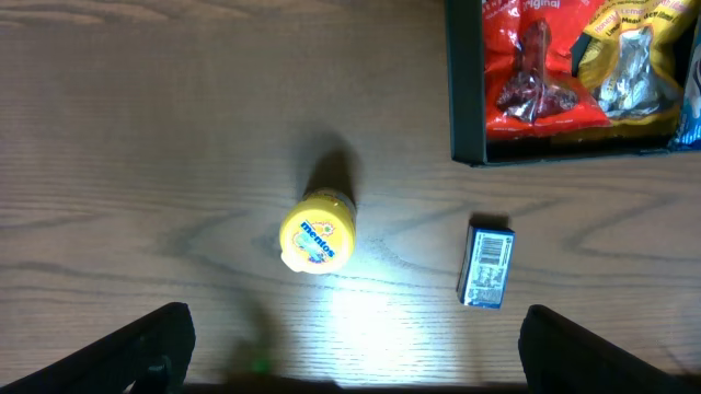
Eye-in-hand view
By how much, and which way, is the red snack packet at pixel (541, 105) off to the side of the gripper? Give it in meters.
About 0.148 meters to the right, I think.
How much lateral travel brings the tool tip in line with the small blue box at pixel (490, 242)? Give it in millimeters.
My estimate is 126 millimeters to the right.
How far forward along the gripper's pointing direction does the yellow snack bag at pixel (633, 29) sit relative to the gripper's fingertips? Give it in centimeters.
The yellow snack bag at pixel (633, 29): 23.2 centimeters.
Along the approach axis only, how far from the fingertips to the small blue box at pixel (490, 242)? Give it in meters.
0.206 meters along the approach axis.
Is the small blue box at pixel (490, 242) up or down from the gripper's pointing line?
In the end effector's frame, pointing straight at the small blue box at pixel (490, 242) requires the gripper to move down.
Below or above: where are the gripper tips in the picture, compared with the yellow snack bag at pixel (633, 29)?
In the picture, the gripper tips are below the yellow snack bag at pixel (633, 29).
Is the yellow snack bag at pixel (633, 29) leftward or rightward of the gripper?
Should be right.
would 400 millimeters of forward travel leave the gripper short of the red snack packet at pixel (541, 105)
nope
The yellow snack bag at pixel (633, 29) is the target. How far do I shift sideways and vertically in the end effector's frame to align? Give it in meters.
You'd move 0.217 meters to the right and 0.069 meters up.
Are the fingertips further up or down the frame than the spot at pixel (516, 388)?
In the frame, the fingertips appear further up.
